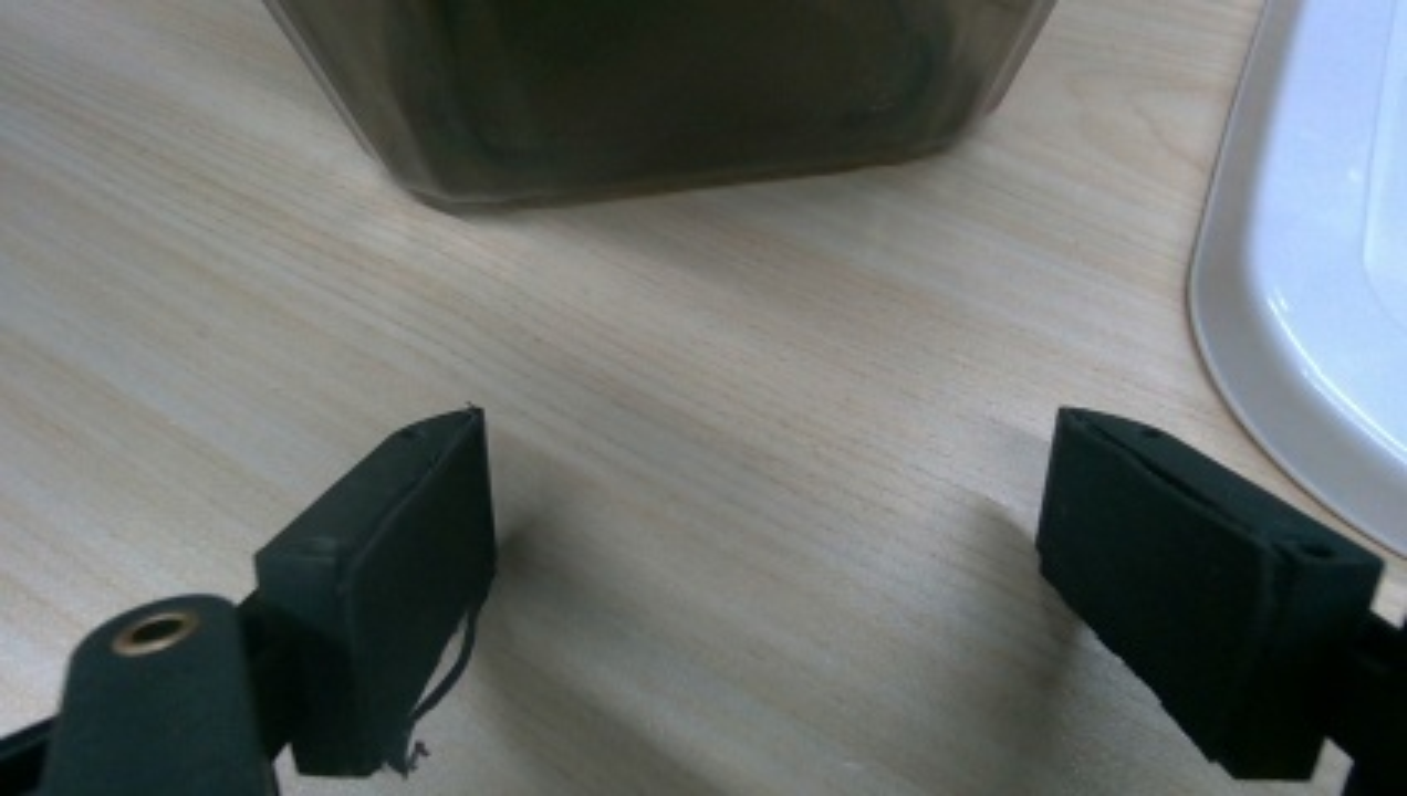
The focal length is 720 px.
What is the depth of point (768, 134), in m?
0.128
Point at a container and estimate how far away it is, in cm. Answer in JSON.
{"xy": [519, 101], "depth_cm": 11.2}
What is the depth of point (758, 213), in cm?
13.5
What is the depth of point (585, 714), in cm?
9.3
